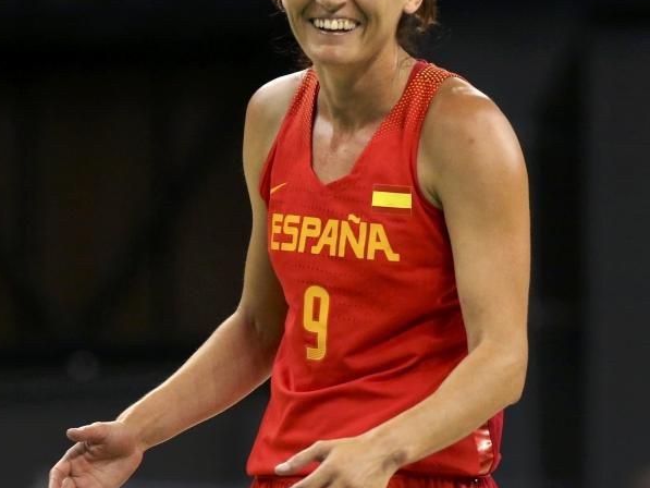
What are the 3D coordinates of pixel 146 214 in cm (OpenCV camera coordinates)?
(-138, -23, 2927)

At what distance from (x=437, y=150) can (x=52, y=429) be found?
69.3 feet

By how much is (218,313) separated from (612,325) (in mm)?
5371

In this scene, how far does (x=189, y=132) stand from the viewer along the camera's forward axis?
95.8 ft

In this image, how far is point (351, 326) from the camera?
6525mm

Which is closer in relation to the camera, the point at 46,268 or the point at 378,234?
the point at 378,234

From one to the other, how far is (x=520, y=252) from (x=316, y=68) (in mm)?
671

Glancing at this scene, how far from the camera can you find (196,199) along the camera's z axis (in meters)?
29.2

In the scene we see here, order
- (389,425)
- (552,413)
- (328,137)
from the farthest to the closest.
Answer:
1. (552,413)
2. (328,137)
3. (389,425)

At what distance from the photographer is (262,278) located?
7216 millimetres

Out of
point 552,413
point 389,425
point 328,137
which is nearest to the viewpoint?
point 389,425

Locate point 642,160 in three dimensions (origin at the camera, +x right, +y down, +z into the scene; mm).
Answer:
(2029, -531, 24097)

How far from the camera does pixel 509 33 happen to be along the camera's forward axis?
25328 mm

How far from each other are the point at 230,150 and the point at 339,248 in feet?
73.6

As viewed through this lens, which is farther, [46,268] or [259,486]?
[46,268]

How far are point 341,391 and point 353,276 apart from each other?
0.65ft

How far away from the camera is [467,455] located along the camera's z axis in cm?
650

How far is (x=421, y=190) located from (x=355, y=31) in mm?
294

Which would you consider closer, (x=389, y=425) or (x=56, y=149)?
(x=389, y=425)

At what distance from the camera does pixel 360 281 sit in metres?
6.50

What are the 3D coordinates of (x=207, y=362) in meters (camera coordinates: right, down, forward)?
(-0.22, 0.22, 7.13)

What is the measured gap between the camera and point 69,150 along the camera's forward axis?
96.3ft

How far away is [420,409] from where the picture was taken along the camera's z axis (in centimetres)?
587
